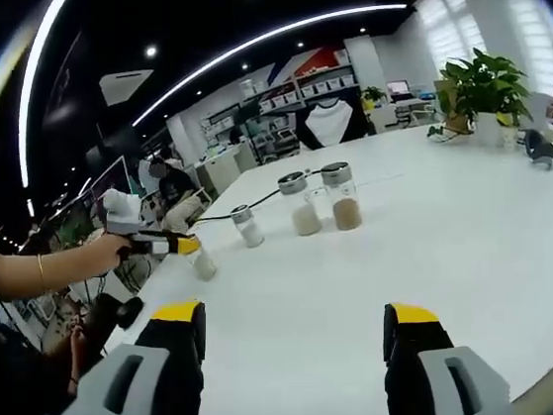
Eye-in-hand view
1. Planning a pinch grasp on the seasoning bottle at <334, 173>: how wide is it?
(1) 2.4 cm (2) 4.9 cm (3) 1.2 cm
2
